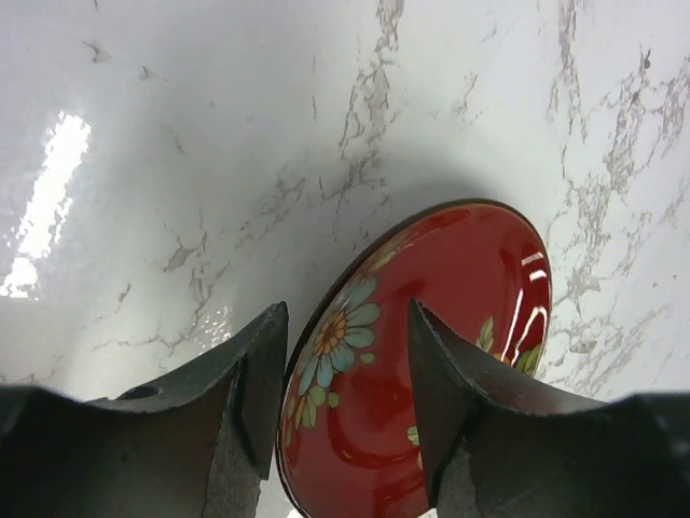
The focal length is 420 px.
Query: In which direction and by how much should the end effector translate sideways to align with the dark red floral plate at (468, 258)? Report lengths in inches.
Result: right by 2.2
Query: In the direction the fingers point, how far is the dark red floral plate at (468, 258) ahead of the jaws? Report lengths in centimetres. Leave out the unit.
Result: 4.3
